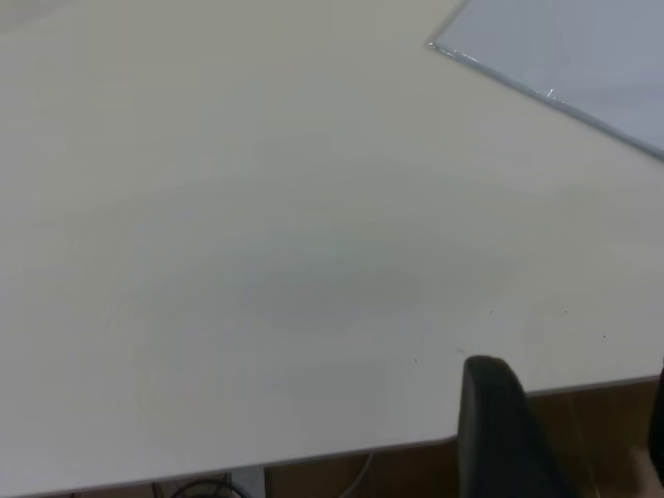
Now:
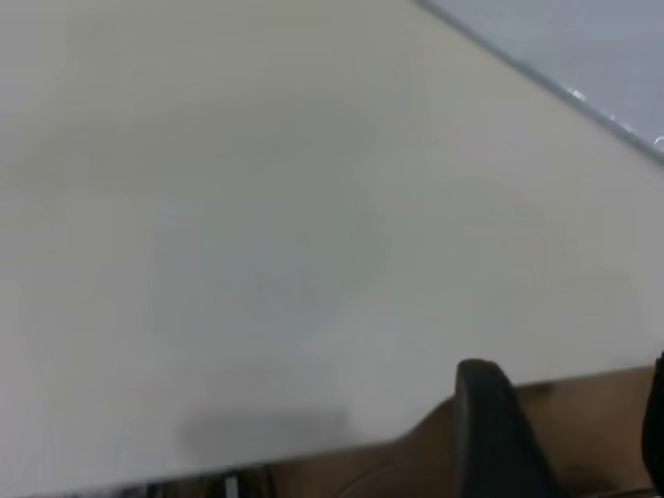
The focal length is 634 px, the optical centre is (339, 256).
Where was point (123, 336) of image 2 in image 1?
[190, 343]
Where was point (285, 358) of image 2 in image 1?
[338, 362]
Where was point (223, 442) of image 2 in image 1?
[278, 441]
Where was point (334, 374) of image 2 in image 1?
[385, 377]
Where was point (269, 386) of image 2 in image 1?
[322, 388]
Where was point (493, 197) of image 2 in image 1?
[533, 215]
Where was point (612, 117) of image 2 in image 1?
[643, 142]
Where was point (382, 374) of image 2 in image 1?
[432, 377]
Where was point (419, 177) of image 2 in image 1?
[461, 200]
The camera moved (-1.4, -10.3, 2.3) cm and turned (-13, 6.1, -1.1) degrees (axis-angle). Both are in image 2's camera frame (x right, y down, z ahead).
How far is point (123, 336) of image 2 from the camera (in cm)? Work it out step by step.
Match in image 1: (190, 343)
Lens distortion: small
Corrected for the turn = (190, 343) rotated by (13, -6.1, 1.1) degrees = (117, 195)
Disparity in y = 195 - 336 = -141 px
Pixels from centre = 195 - 256 = -61 px
Depth = (focal length · move down - pixels from centre · move ahead) / disparity = (634 · (-10.3) - (-61) · 2.3) / (-141) = (-6530.2 - (-140.3)) / (-141) = -6389.9 / (-141) = 45.3 cm
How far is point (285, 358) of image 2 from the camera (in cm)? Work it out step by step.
Match in image 1: (338, 362)
Lens distortion: small
Corrected for the turn = (338, 362) rotated by (13, -6.1, 1.1) degrees = (270, 217)
Disparity in y = 217 - 358 = -141 px
Pixels from centre = 217 - 256 = -39 px
Depth = (focal length · move down - pixels from centre · move ahead) / disparity = (634 · (-10.3) - (-39) · 2.3) / (-141) = (-6530.2 - (-89.7)) / (-141) = -6440.5 / (-141) = 45.7 cm
